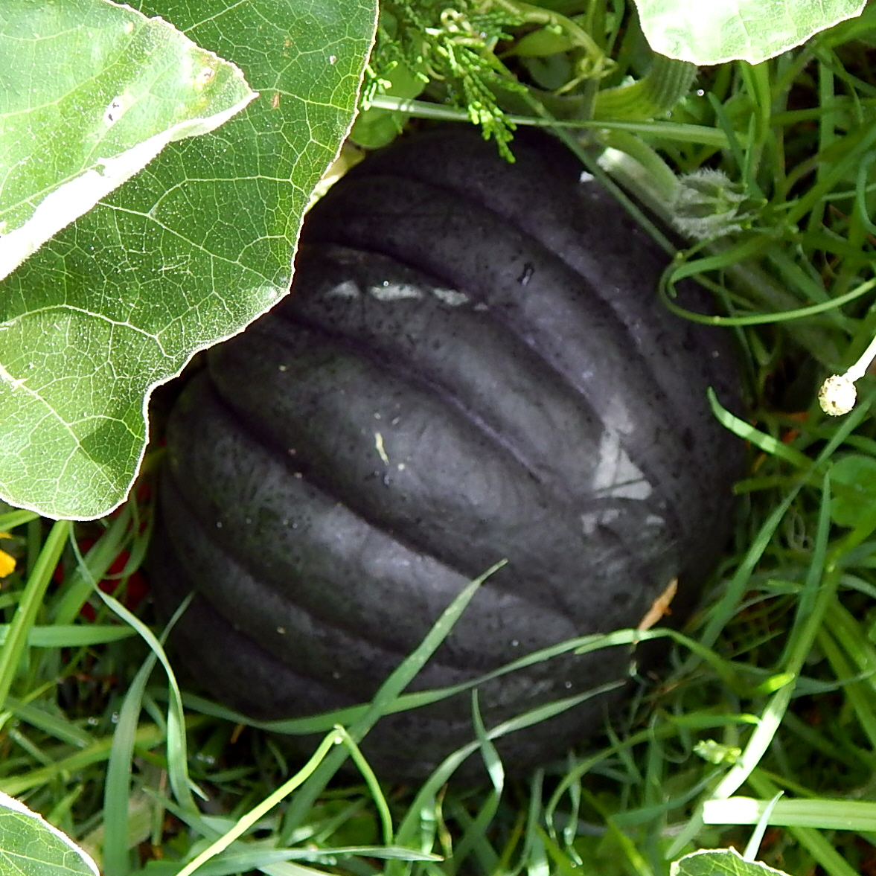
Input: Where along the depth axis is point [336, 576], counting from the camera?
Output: Maybe 57.7cm.
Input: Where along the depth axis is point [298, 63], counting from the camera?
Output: Maybe 48.2cm.
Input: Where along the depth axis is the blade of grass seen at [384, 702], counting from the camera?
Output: Maybe 58.5cm.
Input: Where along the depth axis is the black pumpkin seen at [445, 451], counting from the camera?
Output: Maybe 56.7cm.
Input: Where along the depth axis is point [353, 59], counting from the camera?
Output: Maybe 47.9cm.
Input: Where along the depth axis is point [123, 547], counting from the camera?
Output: Maybe 68.3cm.
